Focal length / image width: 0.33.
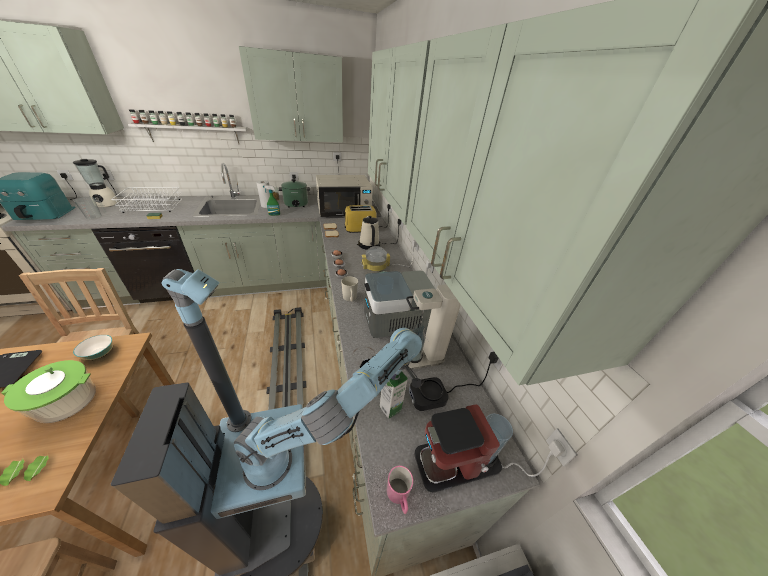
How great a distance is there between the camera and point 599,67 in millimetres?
392

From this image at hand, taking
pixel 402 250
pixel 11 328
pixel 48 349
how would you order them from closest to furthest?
pixel 48 349
pixel 402 250
pixel 11 328

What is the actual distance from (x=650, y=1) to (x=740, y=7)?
3.90 inches

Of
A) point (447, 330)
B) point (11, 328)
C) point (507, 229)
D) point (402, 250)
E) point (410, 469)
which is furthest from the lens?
point (11, 328)

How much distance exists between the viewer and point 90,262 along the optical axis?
245.2 centimetres

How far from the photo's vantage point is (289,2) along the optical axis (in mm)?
2212

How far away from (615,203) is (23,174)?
11.820 ft

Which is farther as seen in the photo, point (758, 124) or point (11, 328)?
point (11, 328)

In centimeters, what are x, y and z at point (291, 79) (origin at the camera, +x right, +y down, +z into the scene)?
(-74.0, -166.8, 225.1)

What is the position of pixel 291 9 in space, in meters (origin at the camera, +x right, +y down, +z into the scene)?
(-0.736, -2.215, 2.238)

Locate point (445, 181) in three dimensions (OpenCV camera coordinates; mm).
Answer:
(186, -321, 849)

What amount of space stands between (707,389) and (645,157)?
20.25 inches

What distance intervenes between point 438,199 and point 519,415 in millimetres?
869

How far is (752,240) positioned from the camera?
476mm

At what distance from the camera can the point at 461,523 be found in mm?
1114

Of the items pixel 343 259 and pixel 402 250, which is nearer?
pixel 343 259

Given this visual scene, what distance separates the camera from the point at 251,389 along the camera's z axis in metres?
2.188

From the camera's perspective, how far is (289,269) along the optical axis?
297.4 cm

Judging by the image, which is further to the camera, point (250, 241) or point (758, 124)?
point (250, 241)

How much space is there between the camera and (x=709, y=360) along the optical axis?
1.778ft

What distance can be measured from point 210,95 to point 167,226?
1188 mm

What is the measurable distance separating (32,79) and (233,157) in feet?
4.099

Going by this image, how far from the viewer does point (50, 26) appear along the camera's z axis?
1800 millimetres
